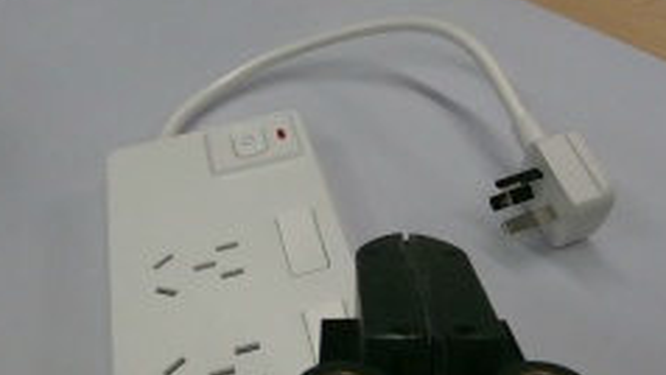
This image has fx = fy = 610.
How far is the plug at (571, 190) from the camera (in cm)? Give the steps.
Real size ≈ 3.6 cm
Opposite edges: (512, 175), (612, 201)
Apparent size = √((612 − 512)² + (201 − 175)²) = 103 px
Distance = focal length × real size / apparent size = 610 × 3.6 / 103 = 21.3 cm
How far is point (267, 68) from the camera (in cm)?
33.1
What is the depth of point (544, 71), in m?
0.313
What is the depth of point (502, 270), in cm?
23.5
